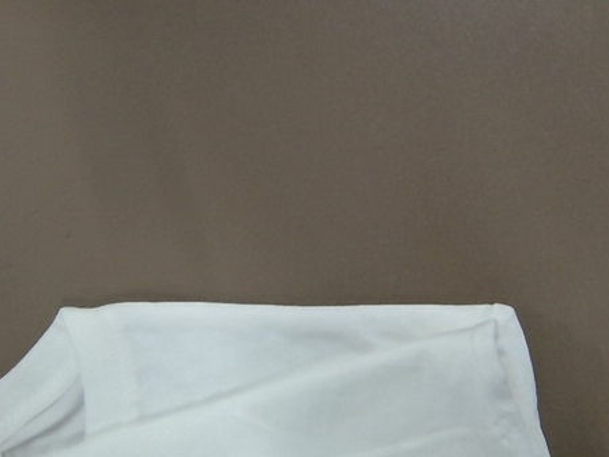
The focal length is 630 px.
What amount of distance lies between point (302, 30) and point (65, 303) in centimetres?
17.4

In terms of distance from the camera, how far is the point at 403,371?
10.46 inches

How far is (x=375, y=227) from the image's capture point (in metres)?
0.270

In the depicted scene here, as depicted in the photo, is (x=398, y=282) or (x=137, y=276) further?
(x=137, y=276)

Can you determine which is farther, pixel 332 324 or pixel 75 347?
pixel 75 347

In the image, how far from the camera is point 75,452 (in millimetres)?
314

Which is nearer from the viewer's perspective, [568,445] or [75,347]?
[568,445]

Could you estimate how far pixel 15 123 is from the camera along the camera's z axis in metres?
0.324

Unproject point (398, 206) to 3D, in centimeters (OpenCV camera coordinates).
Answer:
(4.1, -1.0, 26.7)

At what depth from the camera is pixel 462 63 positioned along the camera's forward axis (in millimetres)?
257

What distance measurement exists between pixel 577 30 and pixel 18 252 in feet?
0.915

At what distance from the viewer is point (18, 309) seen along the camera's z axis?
324mm

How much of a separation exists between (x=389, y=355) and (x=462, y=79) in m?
0.121

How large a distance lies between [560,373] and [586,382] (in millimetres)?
10

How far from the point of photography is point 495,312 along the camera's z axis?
0.254 meters

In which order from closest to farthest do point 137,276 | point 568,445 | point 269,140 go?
point 568,445
point 269,140
point 137,276

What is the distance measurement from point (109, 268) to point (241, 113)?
9.8 centimetres

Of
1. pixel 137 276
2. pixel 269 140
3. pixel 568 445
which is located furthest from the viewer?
pixel 137 276

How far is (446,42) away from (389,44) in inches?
0.96

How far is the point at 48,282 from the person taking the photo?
0.319 meters

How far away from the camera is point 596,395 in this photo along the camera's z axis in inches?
9.64

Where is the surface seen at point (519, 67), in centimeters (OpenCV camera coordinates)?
(8.8, -6.6, 25.1)

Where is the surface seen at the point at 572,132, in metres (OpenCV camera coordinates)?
(0.108, -0.038, 0.245)
